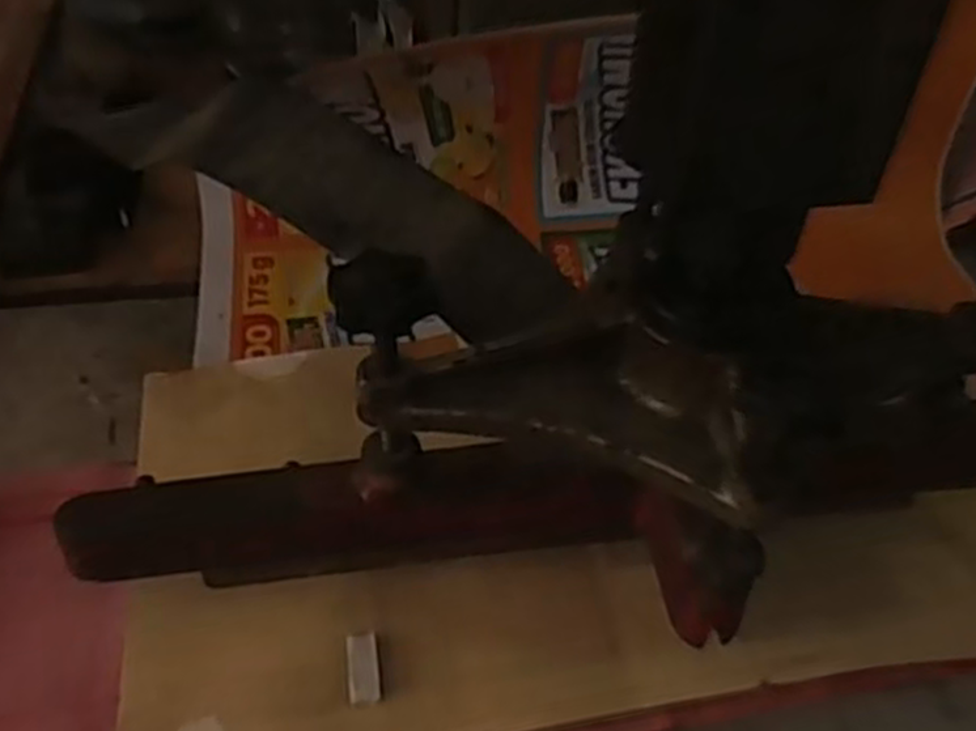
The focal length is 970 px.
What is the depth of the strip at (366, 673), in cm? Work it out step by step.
Edge pixels: (361, 633), (366, 705)
True size ≈ 2.9 cm
Size in pixels = √((366 − 361)² + (705 − 633)²) = 72 px
Depth = focal length × true size / size in pixels = 970 × 2.9 / 72 = 39.1 cm
